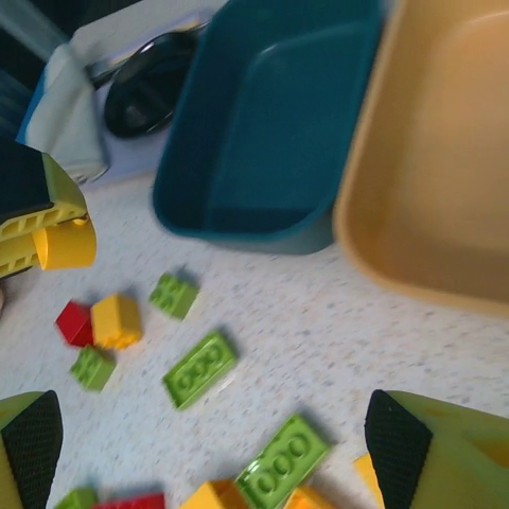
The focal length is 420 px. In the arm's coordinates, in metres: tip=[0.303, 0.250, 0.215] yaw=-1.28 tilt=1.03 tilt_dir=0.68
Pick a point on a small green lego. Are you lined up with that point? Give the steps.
Small green lego: at (296, 450)
Spot straight below the gripper: (399, 441)
Offset right in the image ≈ -0.063 m
Offset up in the image ≈ -0.003 m
Image right, in the arm's axes = (cos(yaw), sin(yaw)) = (cos(-1.28), sin(-1.28)) = (0.287, -0.958)
Image up, in the arm's axes = (-sin(yaw), cos(yaw)) = (0.958, 0.287)
Move = offset right · image right + offset up · image up = -0.063 · (0.287, -0.958) + (-0.003) · (0.958, 0.287) = (-0.021, 0.059) m
Goal = tip + move = (0.303, 0.250) + (-0.021, 0.059) = (0.282, 0.309) m
Distance to move = √((-0.021)² + 0.059²) = 0.063 m
Lined up (within 0.02 m)? 0.063 ≥ 0.02, so no
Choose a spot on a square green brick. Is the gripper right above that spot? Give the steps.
Square green brick: at (93, 368)
Spot straight below the gripper: (399, 441)
Offset right in the image ≈ -0.248 m
Offset up in the image ≈ 0.069 m
Image right, in the arm's axes = (cos(yaw), sin(yaw)) = (cos(-1.28), sin(-1.28)) = (0.287, -0.958)
Image up, in the arm's axes = (-sin(yaw), cos(yaw)) = (0.958, 0.287)
Move = offset right · image right + offset up · image up = -0.248 · (0.287, -0.958) + 0.069 · (0.958, 0.287) = (-0.005, 0.257) m
Goal = tip + move = (0.303, 0.250) + (-0.005, 0.257) = (0.298, 0.507) m
Distance to move = √((-0.005)² + 0.257²) = 0.257 m
Lined up (within 0.02 m)? 0.257 ≥ 0.02, so no
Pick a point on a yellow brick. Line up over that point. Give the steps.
Yellow brick: at (117, 322)
Spot straight below the gripper: (399, 441)
Offset right in the image ≈ -0.209 m
Offset up in the image ≈ 0.102 m
Image right, in the arm's axes = (cos(yaw), sin(yaw)) = (cos(-1.28), sin(-1.28)) = (0.287, -0.958)
Image up, in the arm's axes = (-sin(yaw), cos(yaw)) = (0.958, 0.287)
Move = offset right · image right + offset up · image up = -0.209 · (0.287, -0.958) + 0.102 · (0.958, 0.287) = (0.038, 0.229) m
Goal = tip + move = (0.303, 0.250) + (0.038, 0.229) = (0.341, 0.479) m
Distance to move = √(0.038² + 0.229²) = 0.232 m
Lined up already (within 0.02 m)? 0.232 ≥ 0.02, so no
